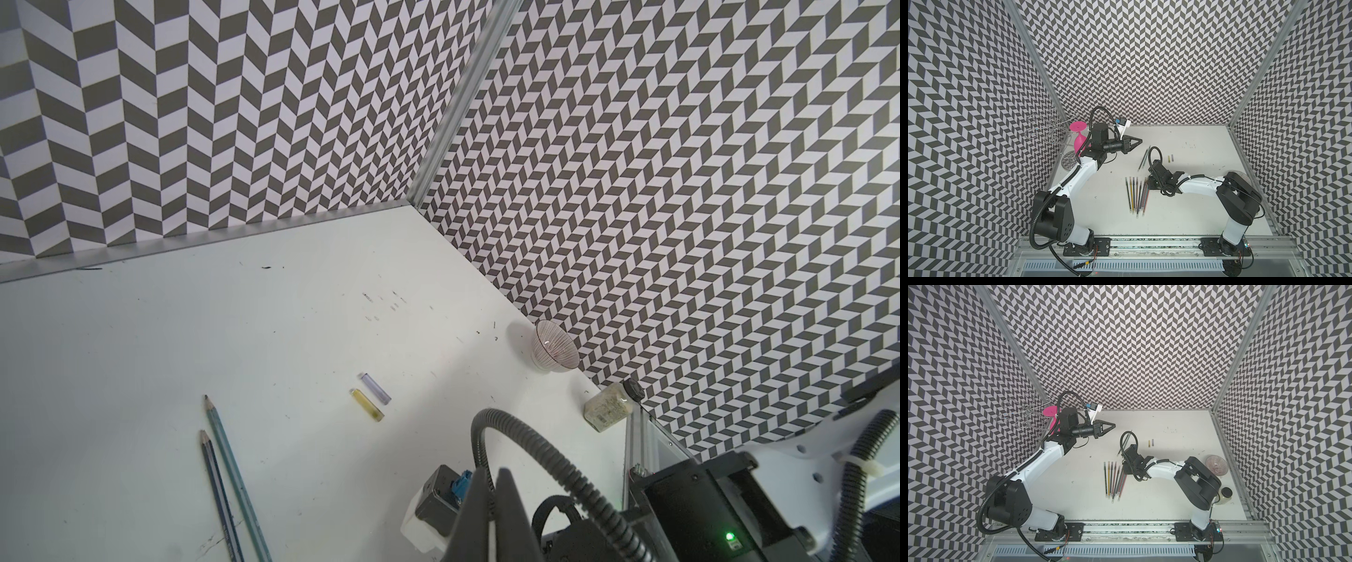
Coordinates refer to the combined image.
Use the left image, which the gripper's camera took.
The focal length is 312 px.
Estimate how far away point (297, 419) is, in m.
0.345
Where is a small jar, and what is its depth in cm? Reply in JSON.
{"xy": [608, 413], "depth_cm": 60.6}
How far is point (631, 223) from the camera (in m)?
0.645
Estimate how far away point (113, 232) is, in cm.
33.5
